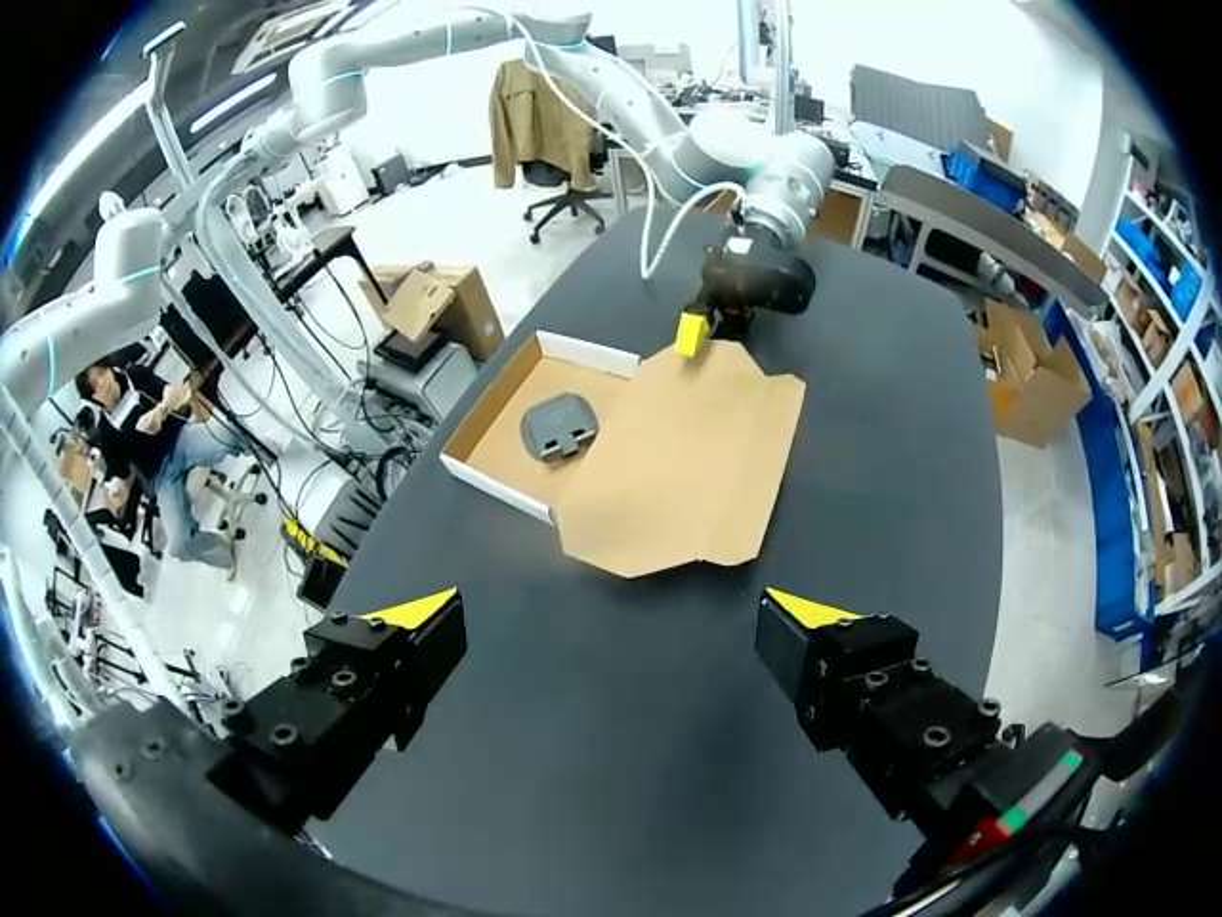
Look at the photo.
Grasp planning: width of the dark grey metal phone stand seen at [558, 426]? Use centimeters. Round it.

8 centimeters.

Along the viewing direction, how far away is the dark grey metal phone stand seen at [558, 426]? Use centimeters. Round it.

42 centimeters.

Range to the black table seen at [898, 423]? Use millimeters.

396 millimeters.

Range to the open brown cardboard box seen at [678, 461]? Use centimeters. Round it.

34 centimeters.

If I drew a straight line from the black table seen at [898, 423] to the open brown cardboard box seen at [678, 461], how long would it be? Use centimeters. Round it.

30 centimeters.

